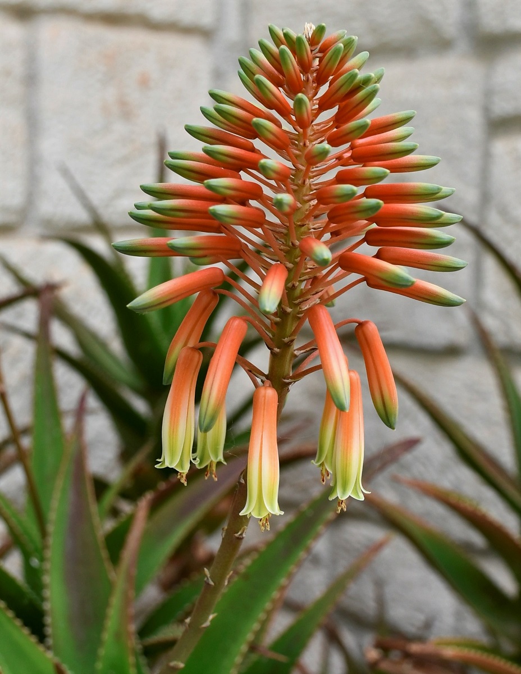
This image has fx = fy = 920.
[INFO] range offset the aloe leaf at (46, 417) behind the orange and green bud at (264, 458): 18 cm
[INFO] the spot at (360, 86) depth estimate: 25 cm
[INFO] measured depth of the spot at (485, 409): 56 cm
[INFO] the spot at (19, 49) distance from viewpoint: 55 cm
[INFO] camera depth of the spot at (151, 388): 50 cm
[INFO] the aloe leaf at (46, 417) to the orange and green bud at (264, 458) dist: 20 cm
